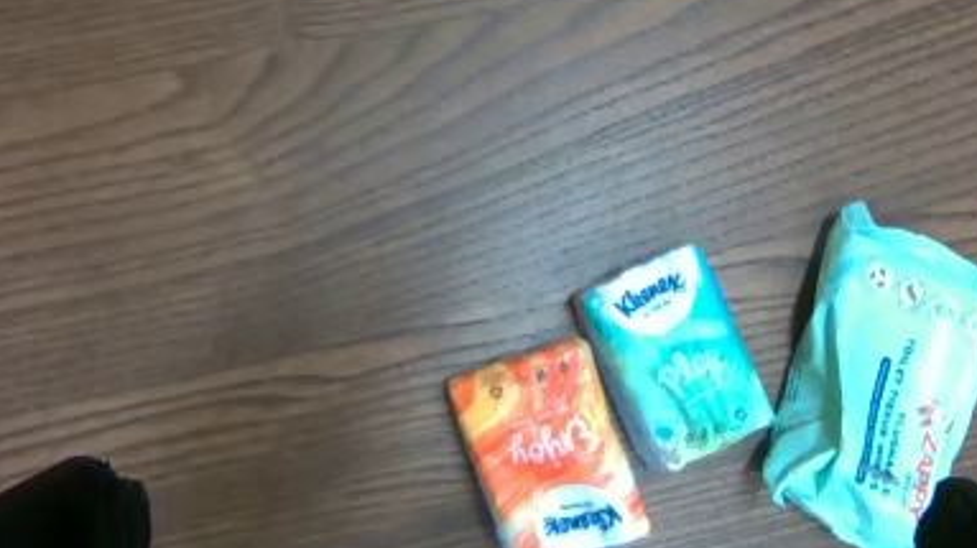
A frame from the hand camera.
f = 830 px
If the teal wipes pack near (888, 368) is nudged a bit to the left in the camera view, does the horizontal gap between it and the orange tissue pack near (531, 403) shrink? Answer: yes
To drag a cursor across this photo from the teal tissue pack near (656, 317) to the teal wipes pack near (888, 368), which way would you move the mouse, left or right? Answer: right
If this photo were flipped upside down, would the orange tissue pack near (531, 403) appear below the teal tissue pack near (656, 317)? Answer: no
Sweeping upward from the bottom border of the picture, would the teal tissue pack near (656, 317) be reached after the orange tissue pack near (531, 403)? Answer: yes
